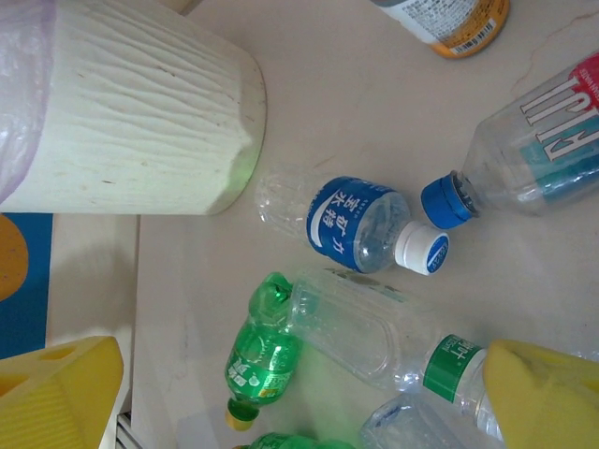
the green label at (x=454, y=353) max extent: 0.034 m
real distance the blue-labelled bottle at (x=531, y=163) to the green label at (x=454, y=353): 0.109 m
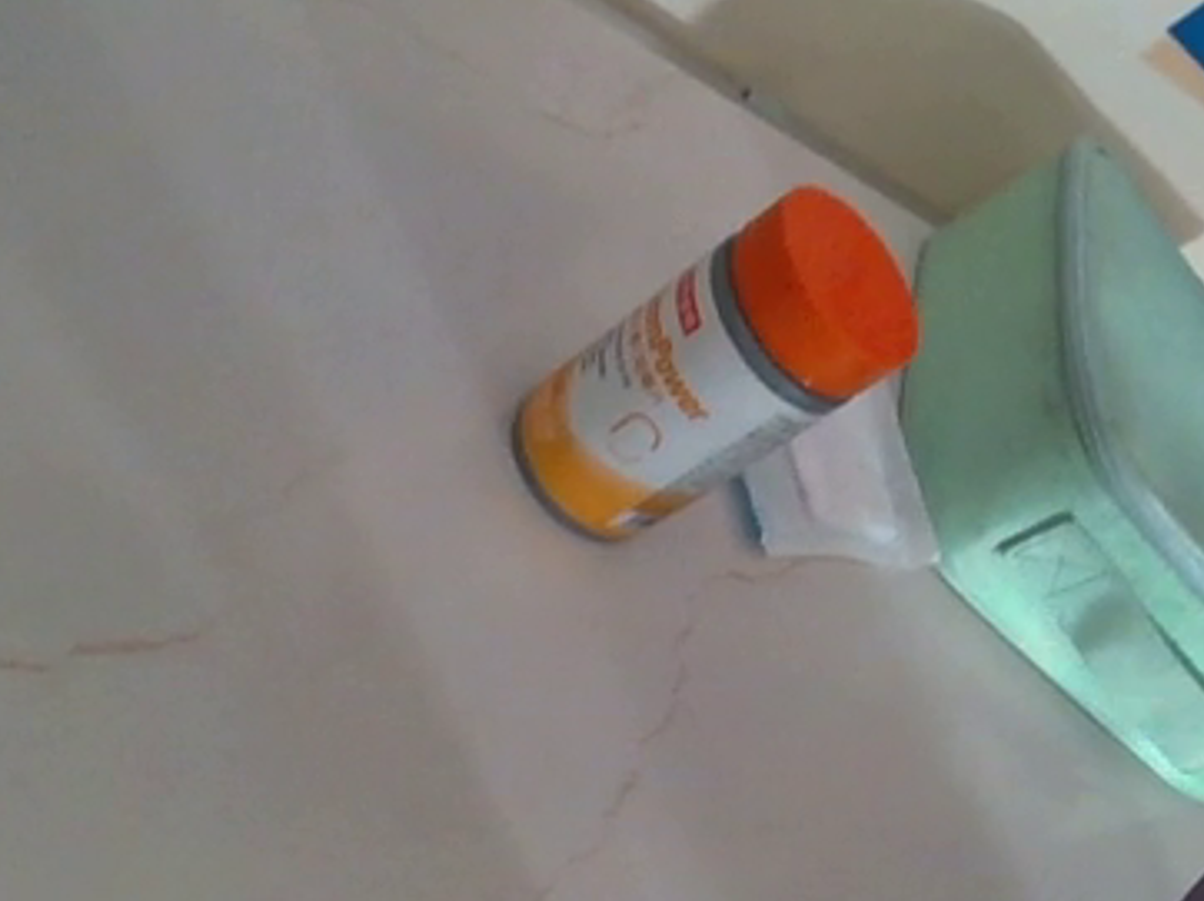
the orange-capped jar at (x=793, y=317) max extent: 0.117 m
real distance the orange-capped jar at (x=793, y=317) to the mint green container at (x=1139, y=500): 0.206 m
